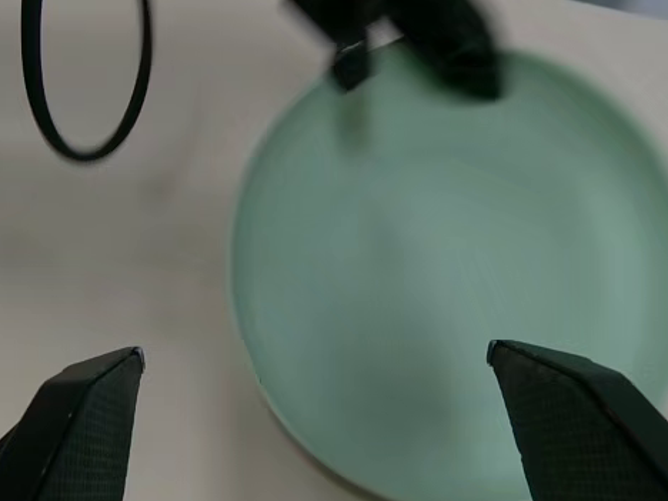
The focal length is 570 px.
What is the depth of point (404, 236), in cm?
24.2
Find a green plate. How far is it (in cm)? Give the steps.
Pixel: (417, 223)
Endpoints: (271, 406), (638, 129)
Size in the image = sqrt((638 - 271)^2 + (406 - 129)^2) = 460 px
Physical size: about 18.7 cm
Distance from the camera = focal length * physical size / size in the image = 570 * 18.7 / 460 = 23.2 cm
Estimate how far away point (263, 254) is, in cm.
23.1
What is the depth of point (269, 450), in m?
0.221
